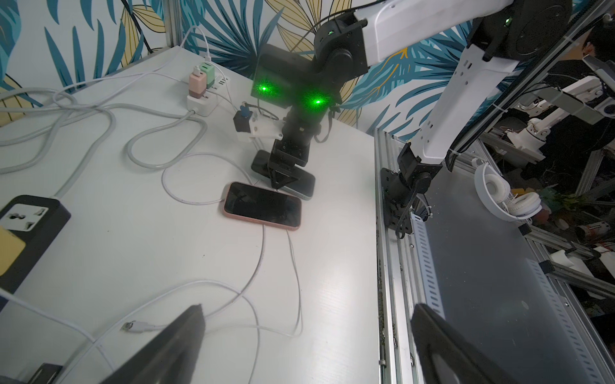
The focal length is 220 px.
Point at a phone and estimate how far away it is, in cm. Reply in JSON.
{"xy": [255, 204], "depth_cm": 41.6}
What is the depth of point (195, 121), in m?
0.513
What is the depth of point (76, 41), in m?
0.451
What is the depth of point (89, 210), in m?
0.329
